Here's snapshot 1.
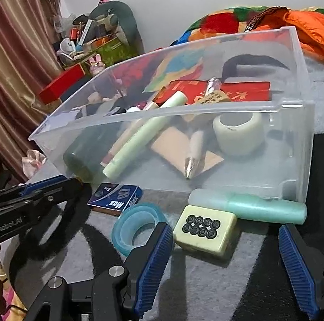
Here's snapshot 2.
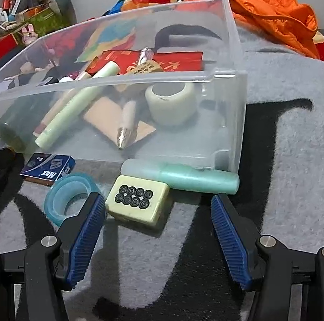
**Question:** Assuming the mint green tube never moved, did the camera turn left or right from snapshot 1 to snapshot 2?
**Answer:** right

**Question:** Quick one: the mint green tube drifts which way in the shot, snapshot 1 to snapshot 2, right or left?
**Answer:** left

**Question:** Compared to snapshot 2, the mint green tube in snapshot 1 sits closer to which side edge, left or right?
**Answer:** right

